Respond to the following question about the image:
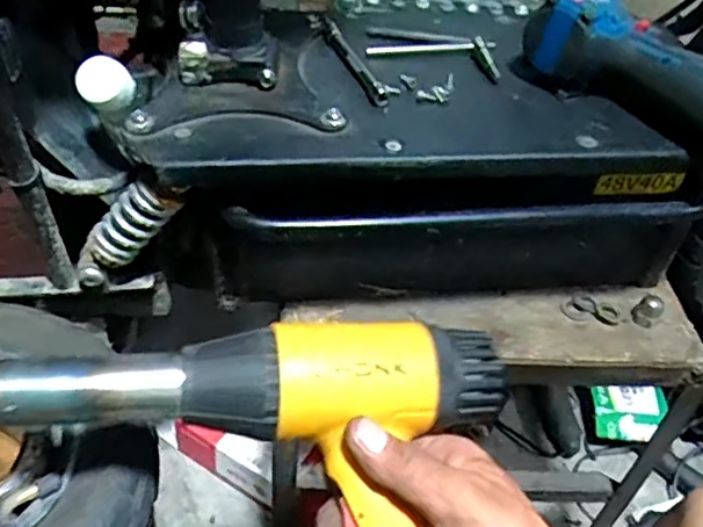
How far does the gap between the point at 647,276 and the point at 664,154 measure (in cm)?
14.1

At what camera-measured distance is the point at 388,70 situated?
51.4 centimetres

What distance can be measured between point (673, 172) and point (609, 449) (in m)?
0.53

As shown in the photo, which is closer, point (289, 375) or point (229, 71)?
point (289, 375)

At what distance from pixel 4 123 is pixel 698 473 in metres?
0.89

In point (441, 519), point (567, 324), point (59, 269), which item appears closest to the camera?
point (441, 519)

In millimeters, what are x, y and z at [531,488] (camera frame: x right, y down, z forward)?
(178, 222, 662)

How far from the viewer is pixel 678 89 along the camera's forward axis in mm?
451

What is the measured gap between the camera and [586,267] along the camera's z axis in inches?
22.37

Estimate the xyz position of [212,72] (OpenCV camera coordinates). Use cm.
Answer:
(-9.6, -13.3, 46.7)

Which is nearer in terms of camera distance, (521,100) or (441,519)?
(441,519)

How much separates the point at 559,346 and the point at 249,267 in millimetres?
251

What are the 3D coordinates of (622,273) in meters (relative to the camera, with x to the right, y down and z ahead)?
(0.229, 0.008, 0.568)

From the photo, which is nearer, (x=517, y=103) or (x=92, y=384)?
(x=92, y=384)

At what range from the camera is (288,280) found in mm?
527

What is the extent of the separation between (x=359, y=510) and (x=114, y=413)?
0.414 feet

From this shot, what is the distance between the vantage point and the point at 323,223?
0.45 metres

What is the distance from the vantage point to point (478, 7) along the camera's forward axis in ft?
2.50

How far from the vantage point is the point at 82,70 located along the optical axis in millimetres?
436

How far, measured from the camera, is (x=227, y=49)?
464mm

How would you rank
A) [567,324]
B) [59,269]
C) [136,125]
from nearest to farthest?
[136,125]
[59,269]
[567,324]

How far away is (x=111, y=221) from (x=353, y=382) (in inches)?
9.04

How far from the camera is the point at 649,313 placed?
1.811 feet
